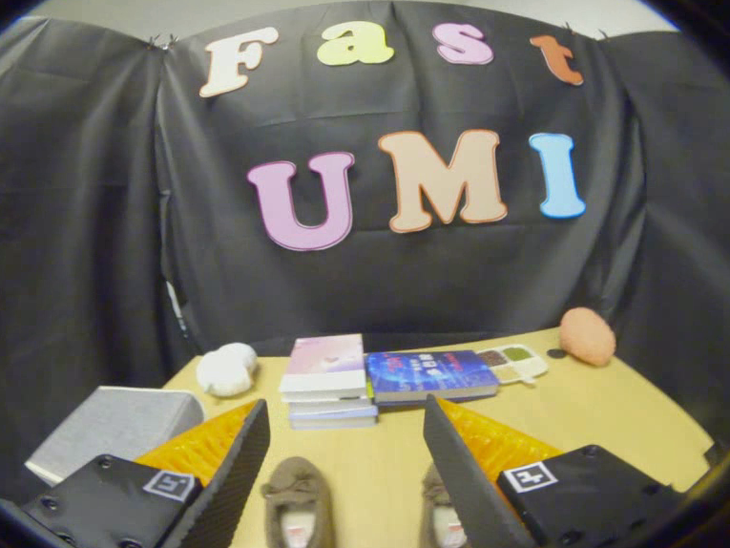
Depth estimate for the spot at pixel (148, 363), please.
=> I'd estimate 78.1 centimeters.
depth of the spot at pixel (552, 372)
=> Its depth is about 57.0 centimeters.
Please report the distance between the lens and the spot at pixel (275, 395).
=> Maybe 59.6 centimeters.
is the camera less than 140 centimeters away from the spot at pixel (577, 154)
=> yes
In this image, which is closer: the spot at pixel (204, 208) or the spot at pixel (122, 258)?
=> It's the spot at pixel (122, 258).
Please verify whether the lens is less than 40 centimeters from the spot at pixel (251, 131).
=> no
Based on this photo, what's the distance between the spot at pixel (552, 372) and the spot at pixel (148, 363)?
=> Around 112.4 centimeters, point to point.
